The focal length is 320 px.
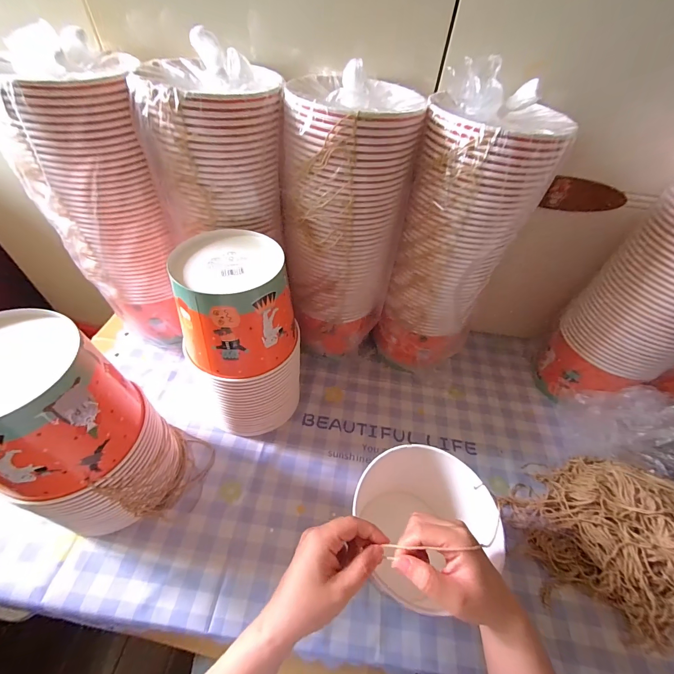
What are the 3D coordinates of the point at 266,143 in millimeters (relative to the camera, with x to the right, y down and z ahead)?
(-83, -228, 378)

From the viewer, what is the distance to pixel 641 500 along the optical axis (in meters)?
0.455

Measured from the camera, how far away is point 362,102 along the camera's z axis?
0.373m

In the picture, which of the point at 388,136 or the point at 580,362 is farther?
the point at 580,362

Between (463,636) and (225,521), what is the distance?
13.19 inches

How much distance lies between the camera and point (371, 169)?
37.7 centimetres

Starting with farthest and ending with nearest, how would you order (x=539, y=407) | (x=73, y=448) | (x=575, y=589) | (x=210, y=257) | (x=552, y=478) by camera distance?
(x=539, y=407) > (x=552, y=478) > (x=575, y=589) > (x=210, y=257) > (x=73, y=448)

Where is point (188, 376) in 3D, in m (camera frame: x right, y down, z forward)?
(-0.286, 0.076, 0.620)

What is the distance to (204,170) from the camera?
383 mm

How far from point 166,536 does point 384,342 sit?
17.86 inches

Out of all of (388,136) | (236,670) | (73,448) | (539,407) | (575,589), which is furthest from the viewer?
(539,407)

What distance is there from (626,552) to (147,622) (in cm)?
61.7

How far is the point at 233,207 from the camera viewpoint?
1.362 ft

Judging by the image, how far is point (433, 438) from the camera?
573 mm

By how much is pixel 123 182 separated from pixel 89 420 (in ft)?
0.979

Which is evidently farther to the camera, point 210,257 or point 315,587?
point 210,257

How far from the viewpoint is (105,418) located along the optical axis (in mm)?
335

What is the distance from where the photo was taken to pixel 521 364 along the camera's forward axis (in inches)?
27.66

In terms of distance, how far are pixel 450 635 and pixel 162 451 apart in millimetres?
434

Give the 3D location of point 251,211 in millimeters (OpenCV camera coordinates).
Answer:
(-112, -165, 422)

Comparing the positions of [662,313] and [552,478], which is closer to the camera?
[662,313]

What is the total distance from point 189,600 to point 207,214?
0.489 metres

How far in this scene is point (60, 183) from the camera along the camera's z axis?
403 mm
